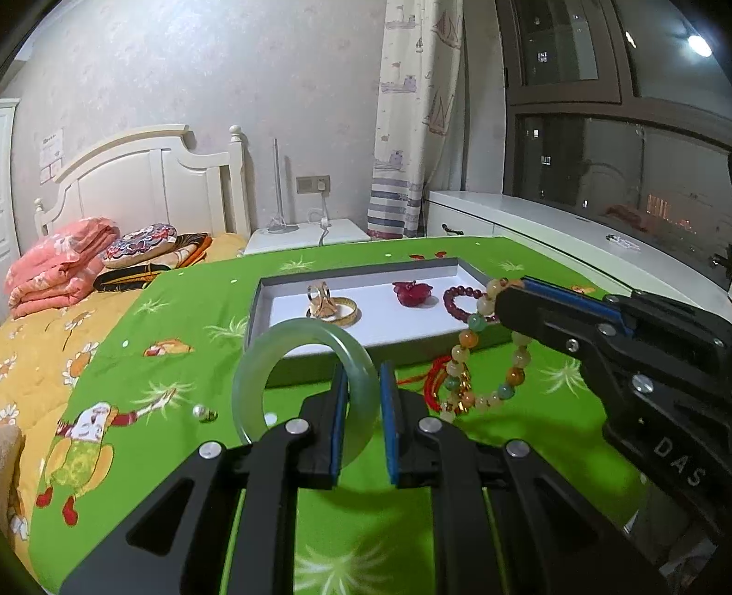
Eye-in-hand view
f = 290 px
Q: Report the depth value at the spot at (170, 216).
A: 118.0 centimeters
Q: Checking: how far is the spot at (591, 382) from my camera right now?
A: 6.4 centimeters
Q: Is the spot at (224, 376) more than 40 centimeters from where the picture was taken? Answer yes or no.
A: no
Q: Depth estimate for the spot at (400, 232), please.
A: 118.9 centimeters
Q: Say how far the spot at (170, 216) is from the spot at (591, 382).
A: 161.4 centimeters
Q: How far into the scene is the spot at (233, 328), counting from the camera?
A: 30.6 centimeters
